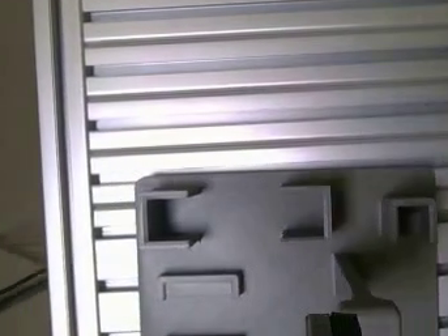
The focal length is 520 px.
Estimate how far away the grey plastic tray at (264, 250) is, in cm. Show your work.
Actual span ~ 21.6 cm
Edge pixels: (138, 282), (436, 273)
Apparent span = sqrt((436 - 138)**2 + (282 - 273)**2) = 298 px
Depth = focal length * actual span / apparent span = 520 * 21.6 / 298 = 37.7 cm
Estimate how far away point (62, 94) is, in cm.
38.6
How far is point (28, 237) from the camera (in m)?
1.186
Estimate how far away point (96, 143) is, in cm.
38.1
